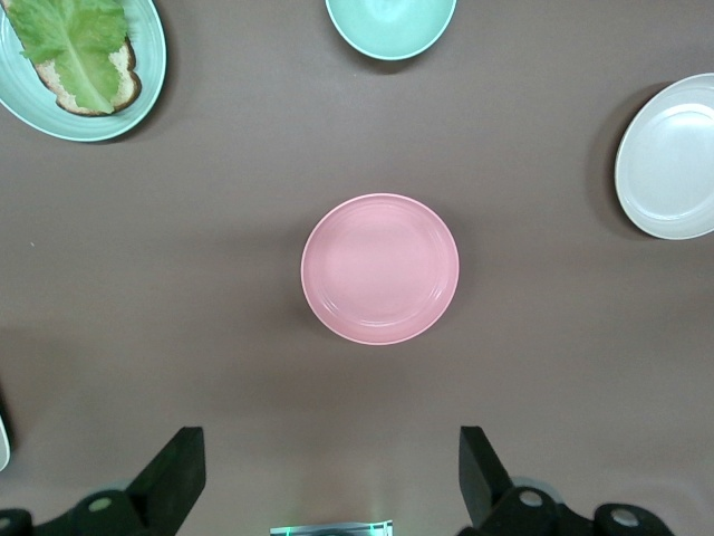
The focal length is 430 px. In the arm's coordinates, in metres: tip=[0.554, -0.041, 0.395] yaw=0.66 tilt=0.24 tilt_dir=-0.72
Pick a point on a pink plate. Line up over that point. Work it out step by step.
Pink plate: pixel (380, 257)
Where the gripper would land: (336, 223)
Error right in the image ≈ 0.055 m
Error up in the image ≈ -0.048 m
Image right, in the arm's axes = (cos(yaw), sin(yaw)) = (cos(0.66), sin(0.66)) = (0.790, 0.613)
Image up, in the arm's axes = (-sin(yaw), cos(yaw)) = (-0.613, 0.790)
Move = error right × image right + error up × image up = 0.055 × (0.790, 0.613) + (-0.048) × (-0.613, 0.790) = (0.073, -0.004) m
New position = tip + move = (0.554, -0.041) + (0.073, -0.004) = (0.627, -0.045) m
Distance to move = √(0.073² + (-0.004)²) = 0.073 m
Lined up already (within 0.02 m)? 0.073 ≥ 0.02, so no
